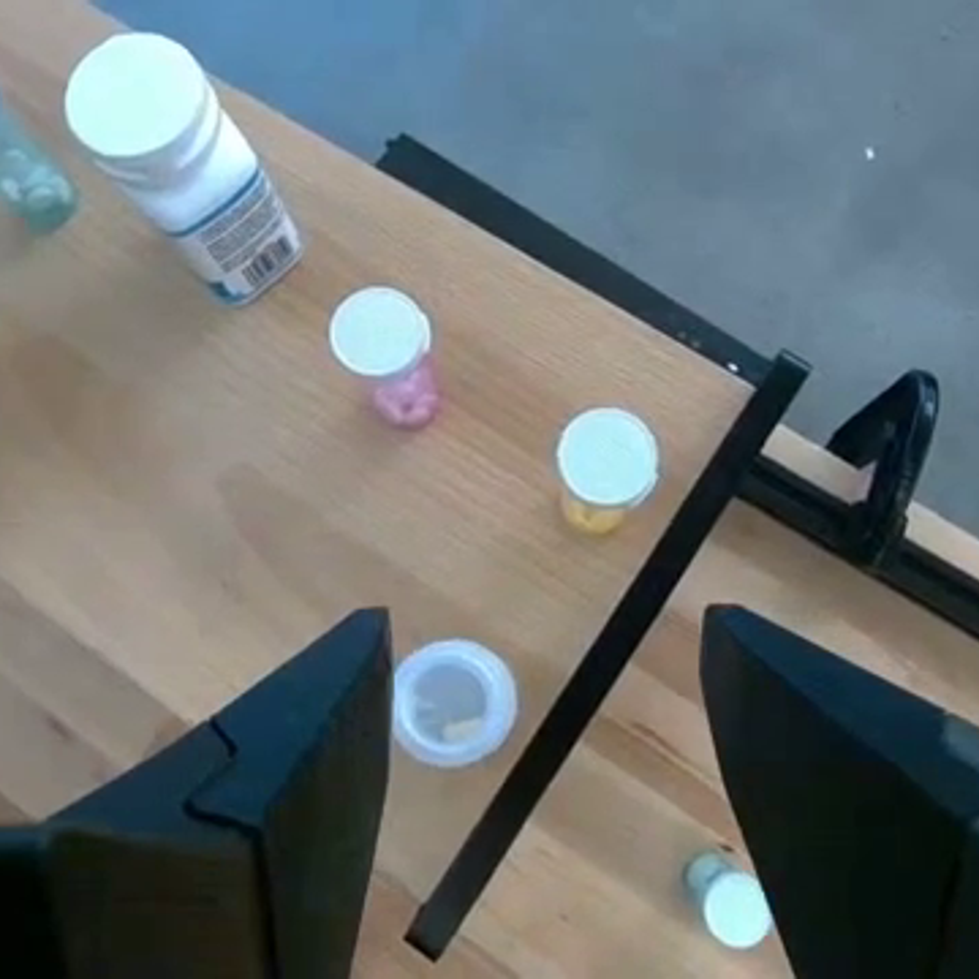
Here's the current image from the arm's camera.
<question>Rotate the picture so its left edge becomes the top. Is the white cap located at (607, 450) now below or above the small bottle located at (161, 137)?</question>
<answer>Below.</answer>
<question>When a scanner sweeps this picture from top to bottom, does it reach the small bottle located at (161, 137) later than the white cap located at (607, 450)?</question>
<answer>No.</answer>
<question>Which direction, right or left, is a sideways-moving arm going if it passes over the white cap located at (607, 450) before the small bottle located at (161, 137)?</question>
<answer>Left.</answer>
